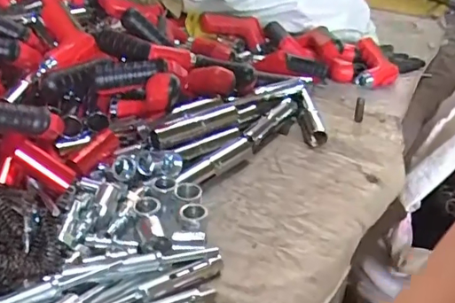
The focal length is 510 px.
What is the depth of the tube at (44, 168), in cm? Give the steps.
Edge pixels: (15, 147), (71, 184)
True size ≈ 6.8 cm
Size in the image = sqrt((71 - 15)^2 + (184 - 147)^2) = 67 px
Distance = focal length * true size / size in the image = 510 * 6.8 / 67 = 51.8 cm
